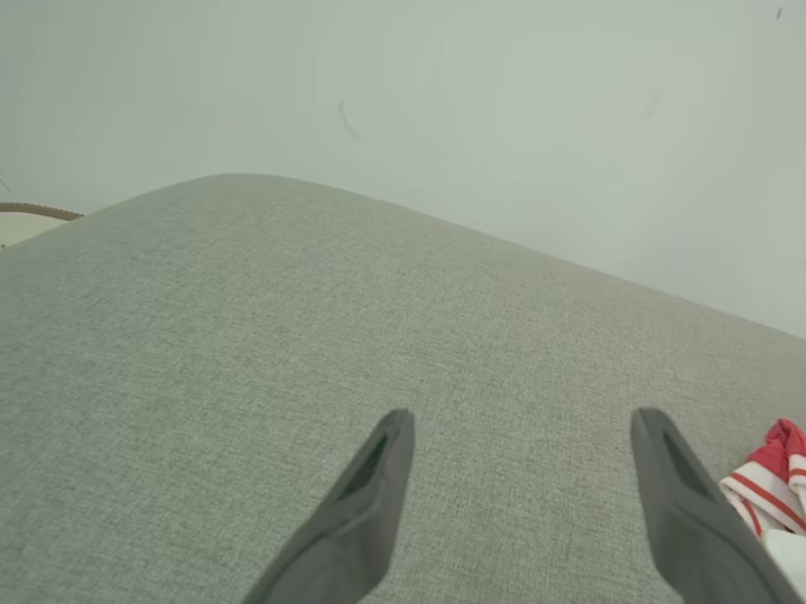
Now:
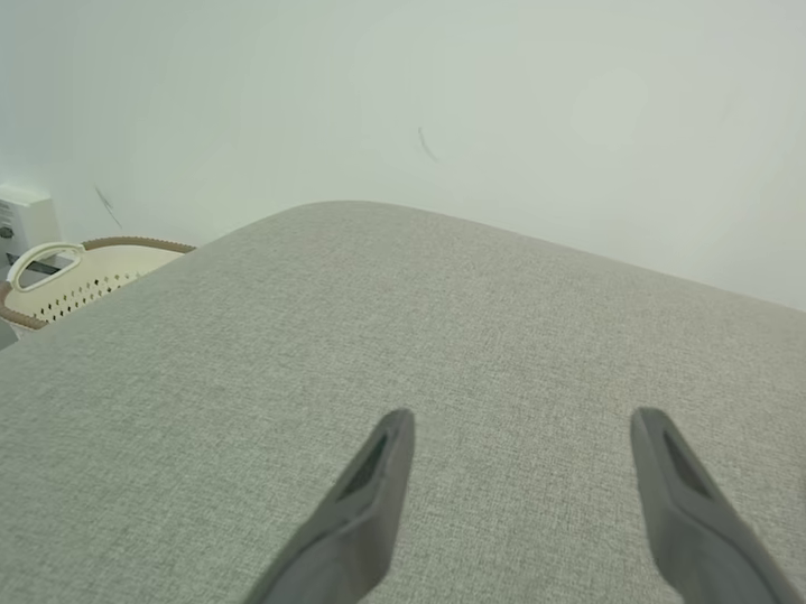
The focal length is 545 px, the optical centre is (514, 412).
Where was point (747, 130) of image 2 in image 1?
[666, 131]
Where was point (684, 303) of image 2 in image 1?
[596, 294]
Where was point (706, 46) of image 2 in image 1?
[629, 45]
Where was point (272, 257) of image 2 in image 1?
[166, 227]
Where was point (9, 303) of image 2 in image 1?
out of view
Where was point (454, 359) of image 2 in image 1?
[354, 339]
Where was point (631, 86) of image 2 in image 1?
[556, 79]
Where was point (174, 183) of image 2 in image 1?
[70, 147]
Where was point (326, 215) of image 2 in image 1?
[231, 188]
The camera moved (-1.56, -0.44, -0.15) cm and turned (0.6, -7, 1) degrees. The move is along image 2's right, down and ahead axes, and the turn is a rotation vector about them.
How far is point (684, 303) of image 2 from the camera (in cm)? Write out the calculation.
Same point in image 1: (596, 294)
Lens distortion: small
With the camera's turn undone = (596, 294) rotated by (-0.6, 7, -1) degrees = (663, 295)
Parallax in x = 663 − 684 = -21 px
Pixels from centre = 663 − 514 = 149 px
Depth = (focal length × move right − pixels from centre × move ahead) / parallax = (545 × (-1.56) − 149 × (-0.15)) / (-21) = (-850.2 − (-22.35)) / (-21) = -827.85 / (-21) = 39.4 cm
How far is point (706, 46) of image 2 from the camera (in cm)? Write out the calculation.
Same point in image 1: (629, 45)
Lens distortion: too large to triangulate
Depth ≈ 50.8 cm
